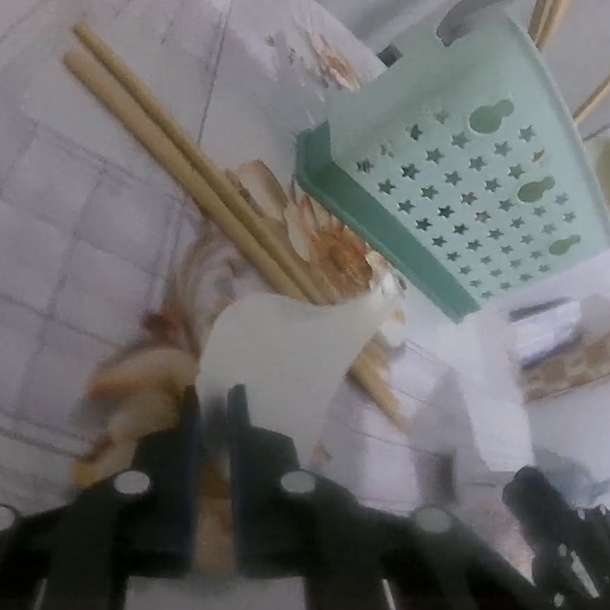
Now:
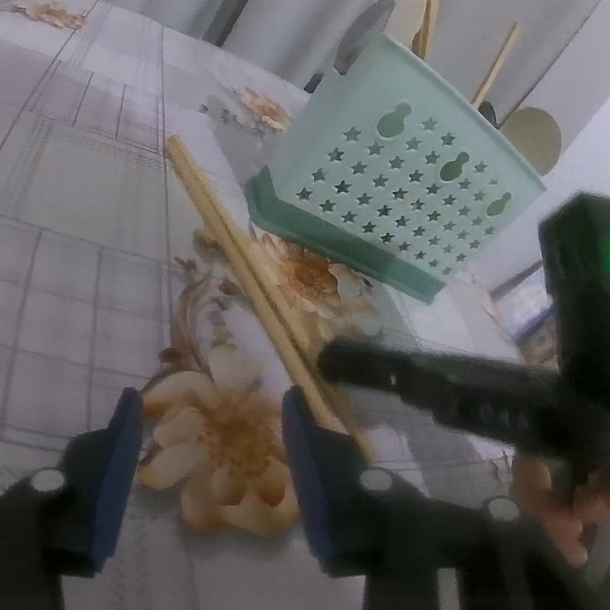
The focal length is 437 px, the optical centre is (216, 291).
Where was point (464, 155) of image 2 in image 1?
[550, 180]
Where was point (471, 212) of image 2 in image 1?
[533, 242]
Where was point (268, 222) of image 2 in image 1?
[313, 185]
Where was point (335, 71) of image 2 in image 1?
[438, 41]
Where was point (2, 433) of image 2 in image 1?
out of view
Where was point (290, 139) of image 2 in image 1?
[360, 100]
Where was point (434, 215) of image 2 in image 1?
[496, 233]
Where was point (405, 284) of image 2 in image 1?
[440, 296]
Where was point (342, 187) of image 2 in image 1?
[409, 171]
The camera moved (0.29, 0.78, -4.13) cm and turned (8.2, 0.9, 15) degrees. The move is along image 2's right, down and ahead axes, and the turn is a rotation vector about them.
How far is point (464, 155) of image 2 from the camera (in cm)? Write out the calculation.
Match in image 1: (550, 180)
Lens distortion: too large to triangulate
Depth by eye ≈ 23.3 cm
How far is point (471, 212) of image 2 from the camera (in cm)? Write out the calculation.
Match in image 1: (533, 242)
Lens distortion: too large to triangulate
Depth by eye ≈ 26.8 cm
